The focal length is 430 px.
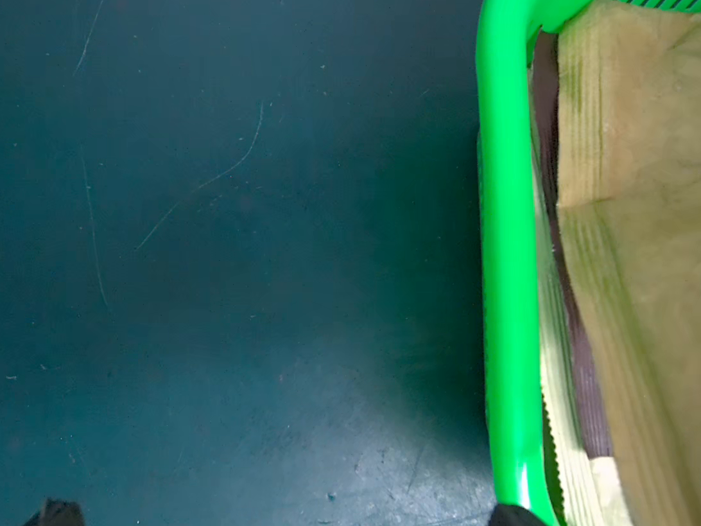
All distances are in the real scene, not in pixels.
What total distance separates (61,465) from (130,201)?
0.458 ft

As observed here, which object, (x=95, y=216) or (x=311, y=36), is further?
(x=311, y=36)

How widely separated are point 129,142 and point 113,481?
0.575 feet

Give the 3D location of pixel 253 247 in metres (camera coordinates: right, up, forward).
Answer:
(-0.056, 0.008, 0.236)

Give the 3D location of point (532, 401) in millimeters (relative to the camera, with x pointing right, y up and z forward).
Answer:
(58, -43, 151)

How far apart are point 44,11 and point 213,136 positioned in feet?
0.408

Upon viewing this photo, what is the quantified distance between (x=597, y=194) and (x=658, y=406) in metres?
0.082

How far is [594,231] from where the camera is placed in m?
0.196

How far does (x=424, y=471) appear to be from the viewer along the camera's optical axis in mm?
233

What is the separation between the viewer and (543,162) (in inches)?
8.12

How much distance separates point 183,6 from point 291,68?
0.073 metres

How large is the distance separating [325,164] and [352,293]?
0.231 ft

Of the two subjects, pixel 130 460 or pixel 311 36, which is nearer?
pixel 130 460

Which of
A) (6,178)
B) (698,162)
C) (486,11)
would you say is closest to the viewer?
(486,11)

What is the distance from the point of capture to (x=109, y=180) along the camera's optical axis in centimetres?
22.9

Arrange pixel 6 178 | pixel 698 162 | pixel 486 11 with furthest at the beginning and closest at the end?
pixel 6 178 → pixel 698 162 → pixel 486 11

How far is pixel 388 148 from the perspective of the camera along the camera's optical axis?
10.00 inches

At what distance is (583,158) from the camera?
20.3cm

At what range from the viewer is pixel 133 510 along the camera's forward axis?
0.208 m

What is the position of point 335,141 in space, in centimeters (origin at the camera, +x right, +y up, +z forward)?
(-1.1, 6.4, 25.0)

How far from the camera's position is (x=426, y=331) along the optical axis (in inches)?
9.56

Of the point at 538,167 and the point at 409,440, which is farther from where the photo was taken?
the point at 409,440

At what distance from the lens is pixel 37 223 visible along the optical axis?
220mm
